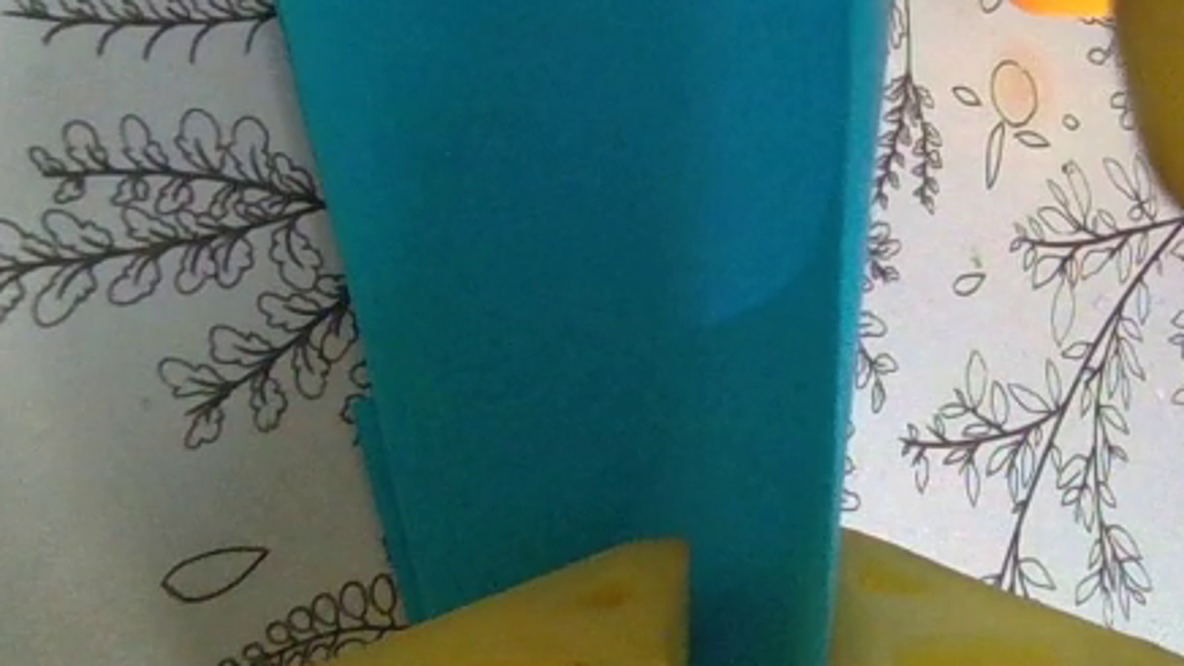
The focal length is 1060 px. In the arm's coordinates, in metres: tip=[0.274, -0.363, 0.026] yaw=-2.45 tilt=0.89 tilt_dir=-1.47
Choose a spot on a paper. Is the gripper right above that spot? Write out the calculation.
Paper: pixel (579, 33)
Where the gripper would land: (743, 584)
Gap right in the image: about -0.017 m
Gap up in the image: about 0.048 m
Image right, in the arm's axes = (cos(yaw), sin(yaw)) = (cos(-2.45), sin(-2.45)) = (-0.770, -0.638)
Image up, in the arm's axes = (-sin(yaw), cos(yaw)) = (0.638, -0.770)
Move = gap right * image right + gap up * image up = -0.017 * (-0.770, -0.638) + 0.048 * (0.638, -0.770) = (0.044, -0.026) m
Target = tip + move = (0.274, -0.363) + (0.044, -0.026) = (0.318, -0.389) m
Distance to move = sqrt(0.044^2 + (-0.026)^2) = 0.051 m
Lined up (within 0.02 m)? 0.051 >= 0.02, so no
